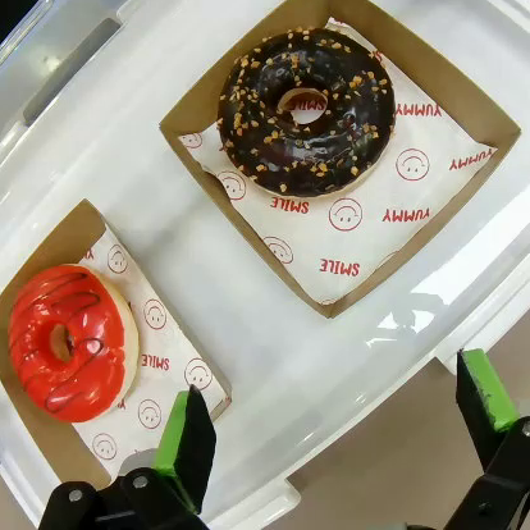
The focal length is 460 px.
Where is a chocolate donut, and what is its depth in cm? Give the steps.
Pixel: (311, 159)
Edges: (219, 112), (393, 112)
Size in pixels = 393 - 219 = 174 px
Actual size ~ 8.7 cm
Depth = focal length * actual size / size in pixels = 460 * 8.7 / 174 = 23.0 cm
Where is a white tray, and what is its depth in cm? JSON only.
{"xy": [307, 375], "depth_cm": 23.4}
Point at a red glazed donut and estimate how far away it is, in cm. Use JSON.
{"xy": [72, 332], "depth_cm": 23.6}
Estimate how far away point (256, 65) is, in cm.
22.5
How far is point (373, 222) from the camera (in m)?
0.236
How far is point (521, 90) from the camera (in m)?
0.220
